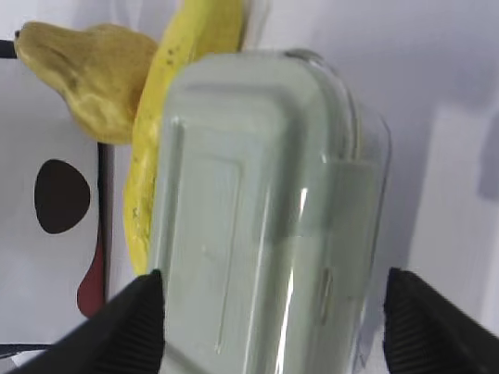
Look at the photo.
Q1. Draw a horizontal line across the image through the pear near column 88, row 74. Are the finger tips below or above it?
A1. below

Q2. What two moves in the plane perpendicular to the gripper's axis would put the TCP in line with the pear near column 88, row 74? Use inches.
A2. 4.1 in to the left, 1.3 in up

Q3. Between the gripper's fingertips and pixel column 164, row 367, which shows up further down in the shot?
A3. pixel column 164, row 367

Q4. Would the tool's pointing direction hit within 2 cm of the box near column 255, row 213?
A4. yes

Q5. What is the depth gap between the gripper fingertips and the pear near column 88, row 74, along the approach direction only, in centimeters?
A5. approximately 17.8 cm

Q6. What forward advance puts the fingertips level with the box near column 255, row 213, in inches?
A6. approximately 1.5 in

